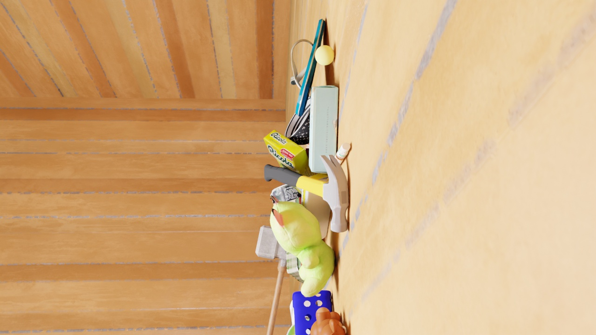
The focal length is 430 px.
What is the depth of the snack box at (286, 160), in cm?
99.8
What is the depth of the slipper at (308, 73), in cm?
97.5
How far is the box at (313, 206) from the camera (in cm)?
93.7
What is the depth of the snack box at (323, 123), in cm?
87.0
